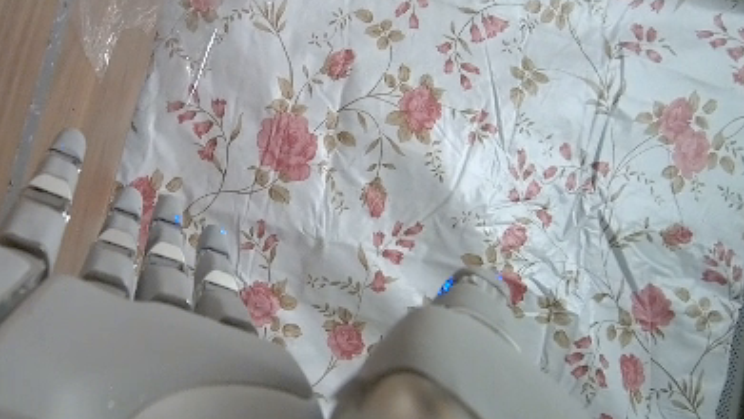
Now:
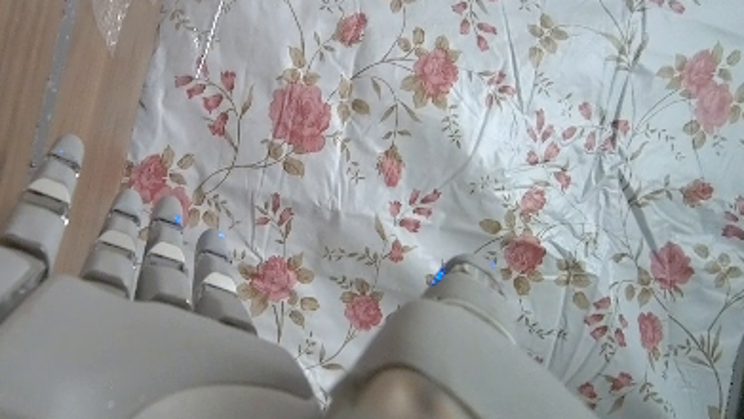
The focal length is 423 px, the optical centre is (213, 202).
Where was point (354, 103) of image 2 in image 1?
[340, 135]
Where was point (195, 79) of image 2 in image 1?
[186, 105]
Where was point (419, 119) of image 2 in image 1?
[403, 152]
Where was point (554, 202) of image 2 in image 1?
[535, 240]
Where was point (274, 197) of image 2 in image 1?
[260, 223]
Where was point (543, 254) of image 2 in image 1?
[524, 290]
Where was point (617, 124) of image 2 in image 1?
[597, 166]
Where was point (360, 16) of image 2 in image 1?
[348, 52]
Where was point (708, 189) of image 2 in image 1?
[688, 233]
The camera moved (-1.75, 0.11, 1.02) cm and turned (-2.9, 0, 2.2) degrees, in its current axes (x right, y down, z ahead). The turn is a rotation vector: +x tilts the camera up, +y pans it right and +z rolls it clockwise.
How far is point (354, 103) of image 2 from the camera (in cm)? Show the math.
Match in image 1: (340, 135)
Lens distortion: small, but non-square pixels can throw off triangulation
Depth by eye ≈ 54.1 cm
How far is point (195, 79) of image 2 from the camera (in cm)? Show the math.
Match in image 1: (186, 105)
Lens distortion: small, but non-square pixels can throw off triangulation
Depth by eye ≈ 53.7 cm
